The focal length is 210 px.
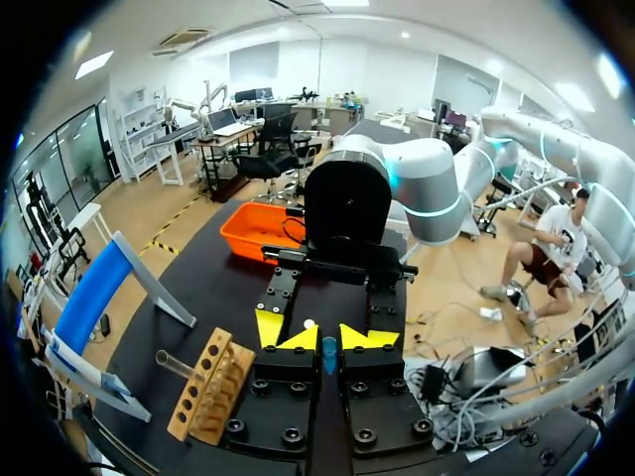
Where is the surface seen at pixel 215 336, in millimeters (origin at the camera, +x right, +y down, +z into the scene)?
(-205, 161, 321)

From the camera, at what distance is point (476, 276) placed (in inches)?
61.43

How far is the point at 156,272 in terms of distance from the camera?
1374 mm

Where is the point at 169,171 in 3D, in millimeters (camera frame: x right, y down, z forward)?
(-2887, -1409, 2833)

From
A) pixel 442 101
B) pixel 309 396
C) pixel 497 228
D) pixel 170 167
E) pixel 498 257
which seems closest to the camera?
pixel 309 396

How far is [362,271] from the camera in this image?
0.555 ft

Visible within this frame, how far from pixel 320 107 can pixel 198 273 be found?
142.23 inches

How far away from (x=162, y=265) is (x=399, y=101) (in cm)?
513.9

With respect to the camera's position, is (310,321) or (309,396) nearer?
(309,396)

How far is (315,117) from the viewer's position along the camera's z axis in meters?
3.417

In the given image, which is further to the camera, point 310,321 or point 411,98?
point 411,98

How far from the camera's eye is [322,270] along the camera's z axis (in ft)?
0.569

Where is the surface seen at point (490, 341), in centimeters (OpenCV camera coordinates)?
(120.3, 69.1, 110.2)

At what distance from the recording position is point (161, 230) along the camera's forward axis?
69.12 inches

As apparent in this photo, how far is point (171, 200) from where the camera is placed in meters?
2.165

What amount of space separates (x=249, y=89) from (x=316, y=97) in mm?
2129

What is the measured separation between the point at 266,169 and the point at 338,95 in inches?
111.52

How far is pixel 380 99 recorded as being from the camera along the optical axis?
3.777 m

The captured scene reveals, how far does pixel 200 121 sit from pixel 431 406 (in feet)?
11.299

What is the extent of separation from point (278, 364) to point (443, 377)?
119.9cm

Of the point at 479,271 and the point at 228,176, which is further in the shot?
the point at 228,176

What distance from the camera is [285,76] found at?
150.98 inches

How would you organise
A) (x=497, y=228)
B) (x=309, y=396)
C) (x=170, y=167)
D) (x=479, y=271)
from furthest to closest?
(x=170, y=167), (x=497, y=228), (x=479, y=271), (x=309, y=396)
